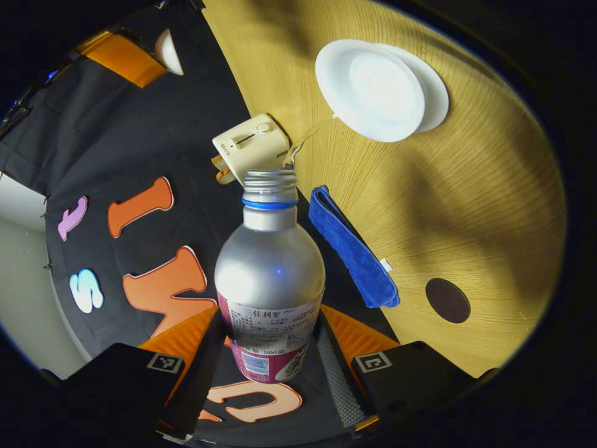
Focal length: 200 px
The surface at [223, 220] is further than the surface at [307, 338] by how much? Tell me briefly. The surface at [223, 220] is farther by 45.3 cm.
For the log: distance between the surface at [405, 335] and the surface at [223, 220]? Tell me briefly. Around 63.5 cm, point to point.
Checking: how far is the surface at [221, 371] from my camera right now? Tell me briefly. I'd say 36.9 cm.
So how far away from us is the surface at [238, 339] in this picture? Tell me briefly. The surface at [238, 339] sits about 9.7 cm away.
